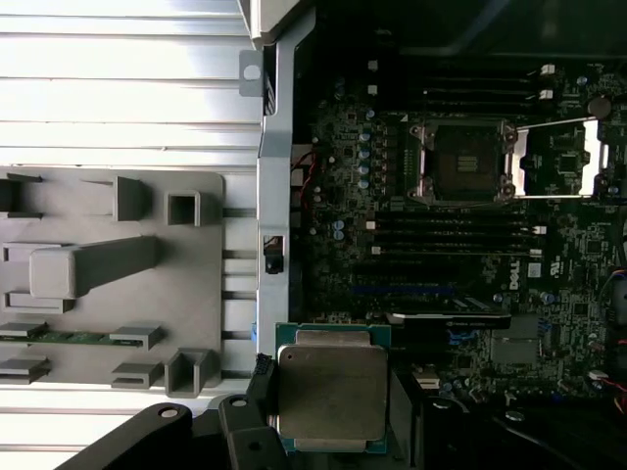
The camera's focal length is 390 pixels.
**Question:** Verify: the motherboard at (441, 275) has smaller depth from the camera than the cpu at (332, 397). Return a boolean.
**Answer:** False

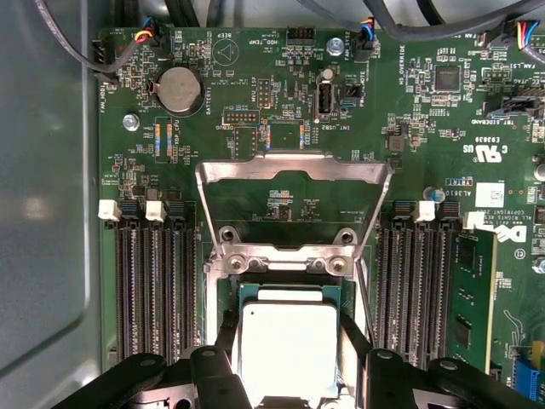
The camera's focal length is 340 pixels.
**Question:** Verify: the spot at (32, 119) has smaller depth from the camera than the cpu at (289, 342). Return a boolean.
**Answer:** True

